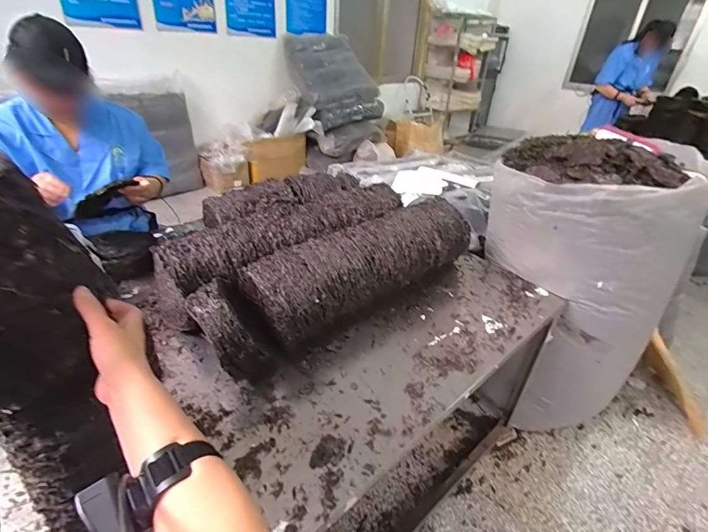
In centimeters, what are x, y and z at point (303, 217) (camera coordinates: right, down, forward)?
(-14.5, -14.0, 105.8)

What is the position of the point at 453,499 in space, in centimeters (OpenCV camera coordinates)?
(33.2, 77.8, 123.7)

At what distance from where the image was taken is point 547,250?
109.3cm

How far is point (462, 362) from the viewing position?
0.885 metres

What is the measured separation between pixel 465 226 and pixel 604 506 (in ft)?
3.535

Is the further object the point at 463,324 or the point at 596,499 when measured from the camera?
the point at 596,499

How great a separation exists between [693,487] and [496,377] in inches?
30.65

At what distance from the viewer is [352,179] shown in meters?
1.381

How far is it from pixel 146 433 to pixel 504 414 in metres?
1.349

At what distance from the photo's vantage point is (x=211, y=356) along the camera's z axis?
0.860 metres

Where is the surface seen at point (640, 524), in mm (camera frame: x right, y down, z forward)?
(941, 848, 1218)

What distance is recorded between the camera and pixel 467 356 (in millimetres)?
904

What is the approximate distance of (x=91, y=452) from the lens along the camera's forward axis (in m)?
0.491

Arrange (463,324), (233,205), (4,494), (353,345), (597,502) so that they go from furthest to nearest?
(597,502)
(233,205)
(463,324)
(353,345)
(4,494)

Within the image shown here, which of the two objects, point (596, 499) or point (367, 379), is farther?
point (596, 499)

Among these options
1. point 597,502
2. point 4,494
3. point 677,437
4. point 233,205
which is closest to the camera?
point 4,494

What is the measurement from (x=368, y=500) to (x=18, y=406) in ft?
3.588

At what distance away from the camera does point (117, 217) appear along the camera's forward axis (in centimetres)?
125.9

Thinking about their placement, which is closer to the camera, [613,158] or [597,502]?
[613,158]

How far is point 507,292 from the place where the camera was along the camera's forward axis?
113.3cm

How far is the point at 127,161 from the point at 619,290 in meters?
1.561

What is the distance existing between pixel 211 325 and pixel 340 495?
1.237 feet

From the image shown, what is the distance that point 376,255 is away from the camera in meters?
0.941
